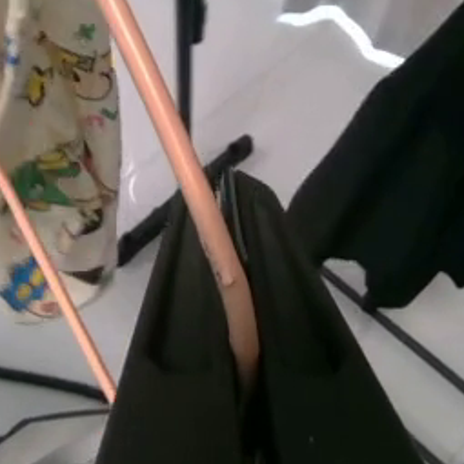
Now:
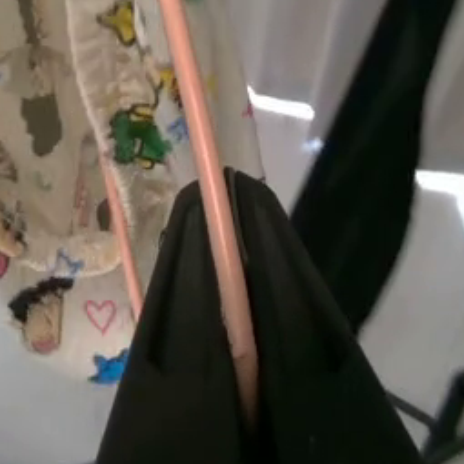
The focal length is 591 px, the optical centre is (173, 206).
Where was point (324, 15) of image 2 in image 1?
out of view
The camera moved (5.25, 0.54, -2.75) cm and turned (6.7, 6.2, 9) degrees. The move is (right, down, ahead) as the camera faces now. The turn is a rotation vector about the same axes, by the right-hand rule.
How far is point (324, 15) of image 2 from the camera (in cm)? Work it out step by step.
Match in image 1: out of view, so can't triangulate
Depth ≈ 126.8 cm
